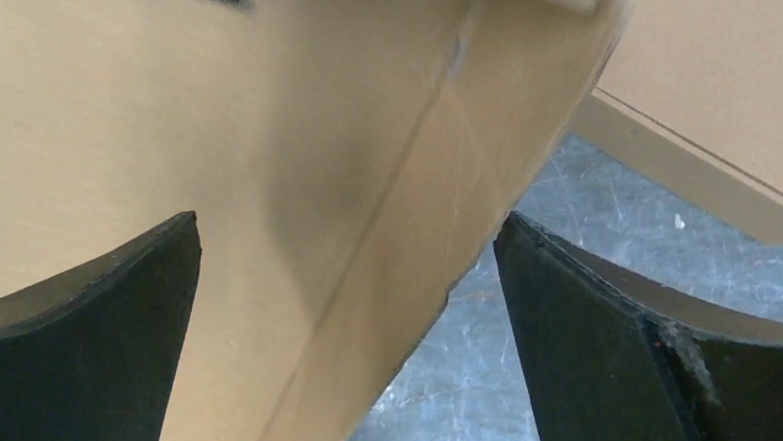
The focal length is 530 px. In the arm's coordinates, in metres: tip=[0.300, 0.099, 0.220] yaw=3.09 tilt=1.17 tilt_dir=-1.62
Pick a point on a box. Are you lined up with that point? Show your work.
Box: pixel (730, 107)
Where the gripper would land, going straight down: (349, 269)
Offset right in the picture ≈ 0.230 m
Offset up in the picture ≈ 0.096 m
Picture right, in the arm's axes = (cos(yaw), sin(yaw)) = (cos(3.09), sin(3.09)) = (-0.999, 0.052)
Picture up, in the arm's axes = (-sin(yaw), cos(yaw)) = (-0.052, -0.999)
Move = offset right * picture right + offset up * picture up = 0.230 * (-0.999, 0.052) + 0.096 * (-0.052, -0.999) = (-0.235, -0.084) m
Target = tip + move = (0.300, 0.099) + (-0.235, -0.084) = (0.065, 0.015) m
Distance to move = sqrt((-0.235)^2 + (-0.084)^2) = 0.250 m
Lined up (within 0.02 m)? 0.250 >= 0.02, so no
